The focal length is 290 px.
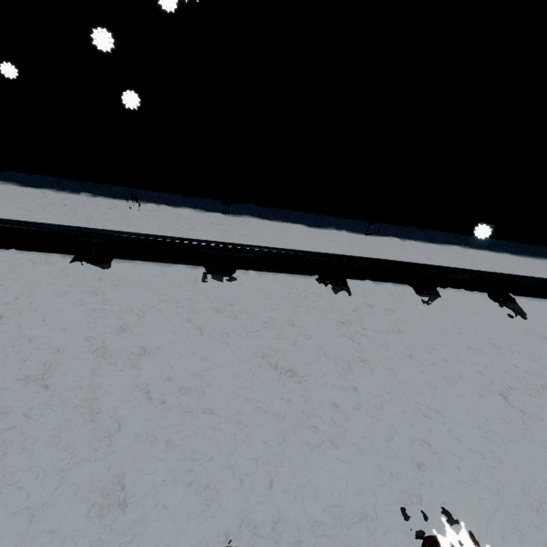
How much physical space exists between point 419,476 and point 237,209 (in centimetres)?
327

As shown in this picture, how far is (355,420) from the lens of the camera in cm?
151

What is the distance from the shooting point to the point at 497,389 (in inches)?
74.2

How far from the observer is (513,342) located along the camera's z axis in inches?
92.5

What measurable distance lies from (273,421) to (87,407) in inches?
33.3

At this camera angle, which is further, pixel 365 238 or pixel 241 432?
pixel 365 238

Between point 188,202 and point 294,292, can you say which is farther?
point 188,202

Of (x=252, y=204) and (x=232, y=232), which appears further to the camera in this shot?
(x=252, y=204)

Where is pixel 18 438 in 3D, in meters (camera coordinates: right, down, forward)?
(-1.02, 0.66, 1.17)

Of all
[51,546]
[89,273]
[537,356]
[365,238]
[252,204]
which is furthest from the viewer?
[252,204]

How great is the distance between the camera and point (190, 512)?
106 cm

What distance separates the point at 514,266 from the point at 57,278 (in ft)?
15.8

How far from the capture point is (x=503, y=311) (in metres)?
2.71

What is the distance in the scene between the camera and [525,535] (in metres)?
1.21

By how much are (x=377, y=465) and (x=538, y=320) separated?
2.46 m

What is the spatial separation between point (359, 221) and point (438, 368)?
2765 mm

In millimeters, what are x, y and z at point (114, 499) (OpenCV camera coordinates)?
(-572, 811, 1051)

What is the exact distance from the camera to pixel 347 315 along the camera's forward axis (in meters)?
2.23

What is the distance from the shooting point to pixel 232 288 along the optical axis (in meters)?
2.23

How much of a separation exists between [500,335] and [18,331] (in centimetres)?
332

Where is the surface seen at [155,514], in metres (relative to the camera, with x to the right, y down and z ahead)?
(-0.42, 0.86, 1.04)

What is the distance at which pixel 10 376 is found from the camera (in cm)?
134

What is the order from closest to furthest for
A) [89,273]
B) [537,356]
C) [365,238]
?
[89,273] < [537,356] < [365,238]
